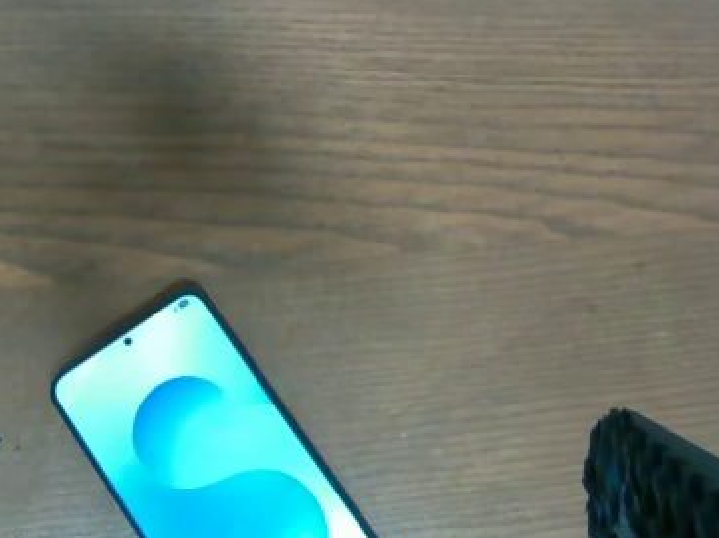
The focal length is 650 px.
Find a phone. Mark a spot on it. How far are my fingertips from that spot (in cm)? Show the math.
Where the fingertips would meet: at (280, 447), depth: about 9.5 cm
Phone: at (226, 489), depth: about 26.0 cm
Forward = object depth - fingertip depth = 26.0 - 9.5 = 16.5 cm
Right of the fingertips: about -2.3 cm
Down from the fingertips: about 7.6 cm
Total distance = sqrt(forward^2 + right^2 + down^2) = sqrt(16.5^2 + (-2.3)^2 + 7.6^2) = 18.3 cm
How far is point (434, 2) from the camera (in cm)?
36.1
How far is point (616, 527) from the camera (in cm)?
9.0
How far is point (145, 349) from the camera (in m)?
0.271
